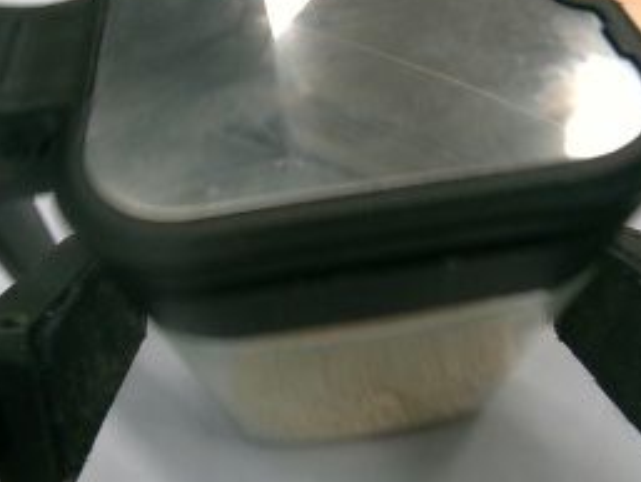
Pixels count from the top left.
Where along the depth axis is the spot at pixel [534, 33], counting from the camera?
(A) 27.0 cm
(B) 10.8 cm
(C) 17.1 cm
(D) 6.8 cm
(D) 6.8 cm

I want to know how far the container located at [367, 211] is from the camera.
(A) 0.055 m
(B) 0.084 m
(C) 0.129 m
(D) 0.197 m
(A) 0.055 m

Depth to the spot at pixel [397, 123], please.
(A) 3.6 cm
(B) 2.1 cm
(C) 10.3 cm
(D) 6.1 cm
(D) 6.1 cm

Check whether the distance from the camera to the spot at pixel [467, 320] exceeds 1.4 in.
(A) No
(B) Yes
(B) Yes

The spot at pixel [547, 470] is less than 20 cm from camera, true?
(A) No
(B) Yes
(B) Yes

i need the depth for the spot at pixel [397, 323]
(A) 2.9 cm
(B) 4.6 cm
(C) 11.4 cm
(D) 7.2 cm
(D) 7.2 cm

